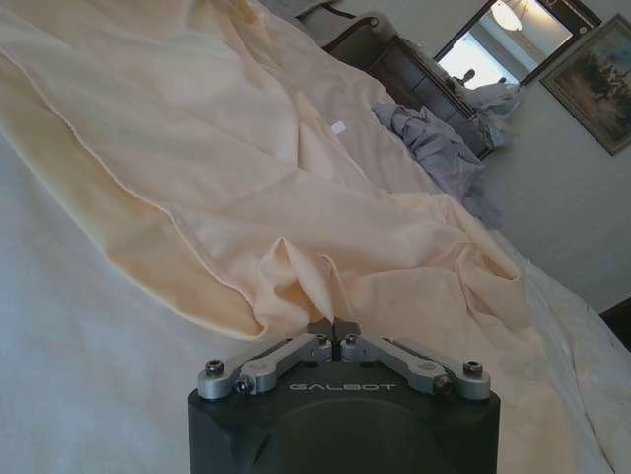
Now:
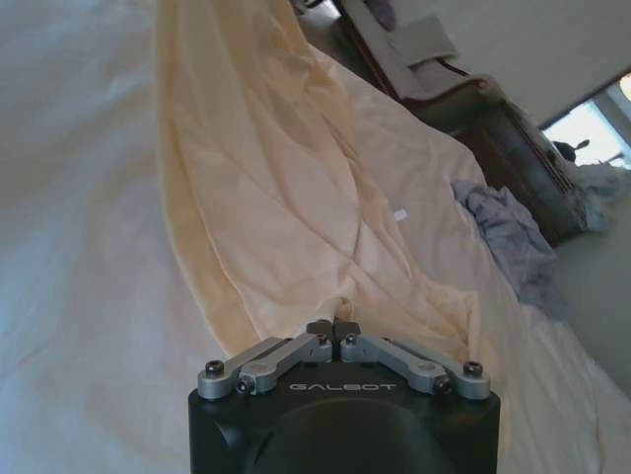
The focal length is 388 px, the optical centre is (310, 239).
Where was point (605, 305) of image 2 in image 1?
[519, 215]
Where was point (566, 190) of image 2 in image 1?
[469, 114]
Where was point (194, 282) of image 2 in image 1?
[74, 205]
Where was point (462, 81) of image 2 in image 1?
[353, 22]
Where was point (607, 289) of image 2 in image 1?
[518, 200]
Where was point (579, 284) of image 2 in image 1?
[494, 201]
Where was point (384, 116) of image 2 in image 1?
[288, 38]
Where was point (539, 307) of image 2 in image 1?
[479, 217]
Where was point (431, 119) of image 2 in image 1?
hidden
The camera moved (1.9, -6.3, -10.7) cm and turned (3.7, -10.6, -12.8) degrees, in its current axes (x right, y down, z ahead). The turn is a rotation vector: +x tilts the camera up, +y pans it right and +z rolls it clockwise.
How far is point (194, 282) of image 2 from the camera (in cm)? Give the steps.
Same point in image 1: (74, 205)
Lens distortion: small
With the camera's turn undone = (74, 205) rotated by (-3.7, 10.6, 12.8) degrees = (173, 193)
Disparity in y = 193 − 282 = -89 px
Pixels from centre = 193 − 239 = -46 px
Depth = (focal length × move down − pixels from centre × move ahead) / disparity = (388 × (-6.3) − (-46) × (-10.7)) / (-89) = (-2444.4 − 492.2) / (-89) = -2936.6 / (-89) = 33.0 cm
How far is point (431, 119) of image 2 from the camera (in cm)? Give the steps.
Same point in image 1: hidden, so can't triangulate
Depth by eye ≈ 325.2 cm
